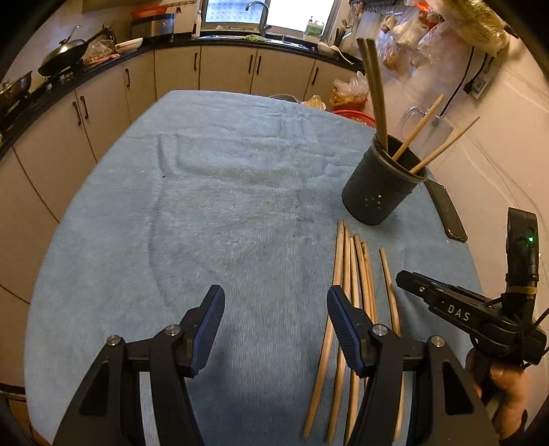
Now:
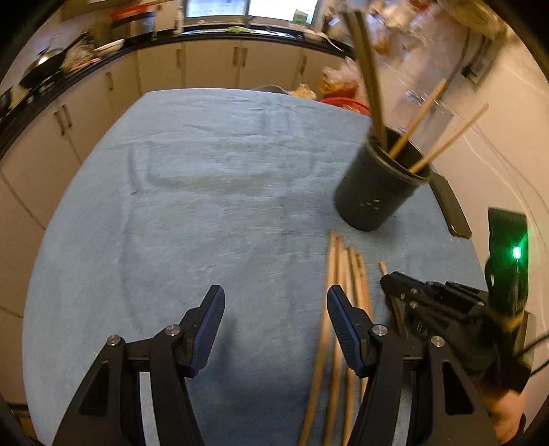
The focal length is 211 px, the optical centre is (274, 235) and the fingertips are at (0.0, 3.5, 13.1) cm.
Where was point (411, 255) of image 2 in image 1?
[410, 250]
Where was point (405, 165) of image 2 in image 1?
[405, 166]
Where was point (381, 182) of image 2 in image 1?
[383, 180]
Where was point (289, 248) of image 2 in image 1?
[303, 232]
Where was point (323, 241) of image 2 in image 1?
[332, 228]
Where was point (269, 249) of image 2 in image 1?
[286, 231]
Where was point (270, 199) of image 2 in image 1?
[288, 191]
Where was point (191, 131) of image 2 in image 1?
[216, 129]
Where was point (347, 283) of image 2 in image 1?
[352, 265]
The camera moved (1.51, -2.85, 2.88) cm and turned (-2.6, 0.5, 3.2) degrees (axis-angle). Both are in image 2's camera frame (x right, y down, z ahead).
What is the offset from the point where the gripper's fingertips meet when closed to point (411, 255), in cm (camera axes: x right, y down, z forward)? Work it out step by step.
Same point in image 1: (410, 250)
Lens distortion: too large to triangulate
Estimated depth ≈ 23.0 cm
Right of the camera ≈ 17.8 cm
Down from the camera ≈ 2.6 cm
Offset = (right, down, depth) − fingertips = (17.8, 2.6, 23.0) − (0.0, 3.5, 13.1) = (17.8, -0.9, 9.9) cm
Between the fingers? no
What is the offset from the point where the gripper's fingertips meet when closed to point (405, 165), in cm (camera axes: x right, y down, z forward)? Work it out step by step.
Same point in image 1: (405, 166)
Lens distortion: too large to triangulate
Estimated depth ≈ 19.6 cm
Right of the camera ≈ 14.9 cm
Down from the camera ≈ -8.0 cm
Offset = (right, down, depth) − fingertips = (14.9, -8.0, 19.6) − (0.0, 3.5, 13.1) = (14.9, -11.5, 6.5) cm
Between the fingers? no
